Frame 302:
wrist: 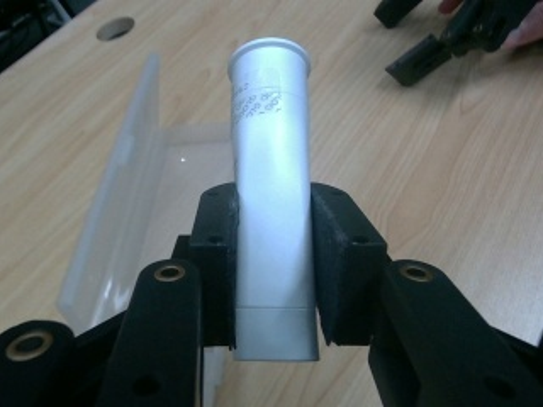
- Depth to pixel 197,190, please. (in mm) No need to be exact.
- 273 mm
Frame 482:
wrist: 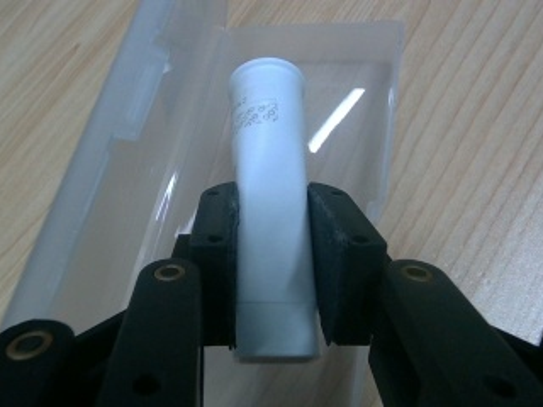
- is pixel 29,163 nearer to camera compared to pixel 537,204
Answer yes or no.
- No
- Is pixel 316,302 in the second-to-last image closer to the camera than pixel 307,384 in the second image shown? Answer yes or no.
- Yes
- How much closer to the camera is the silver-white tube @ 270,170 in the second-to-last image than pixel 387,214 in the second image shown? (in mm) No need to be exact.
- 34 mm
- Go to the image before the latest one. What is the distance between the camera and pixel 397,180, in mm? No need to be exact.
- 256 mm
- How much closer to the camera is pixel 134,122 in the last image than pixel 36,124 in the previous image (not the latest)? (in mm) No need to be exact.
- 170 mm
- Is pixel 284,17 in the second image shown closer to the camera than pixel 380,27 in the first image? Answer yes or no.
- Yes
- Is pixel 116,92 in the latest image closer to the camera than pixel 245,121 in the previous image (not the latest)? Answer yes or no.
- No
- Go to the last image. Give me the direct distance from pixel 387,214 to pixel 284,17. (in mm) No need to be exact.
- 110 mm
